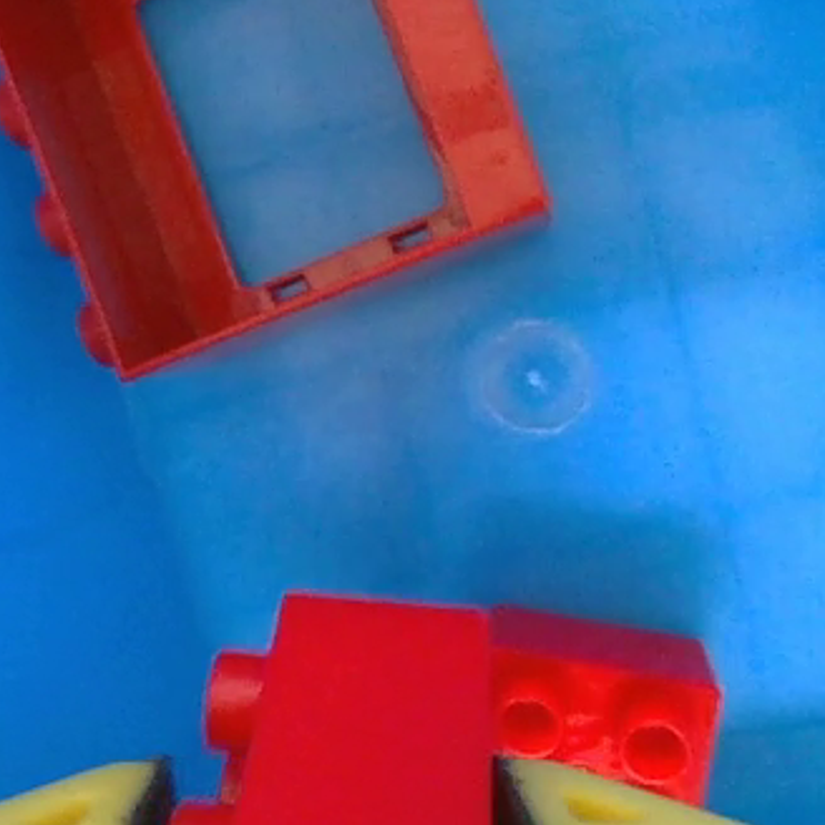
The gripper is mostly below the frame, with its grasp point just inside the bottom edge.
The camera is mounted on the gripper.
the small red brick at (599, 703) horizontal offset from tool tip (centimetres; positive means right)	3.7
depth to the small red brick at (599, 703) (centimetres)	13.3
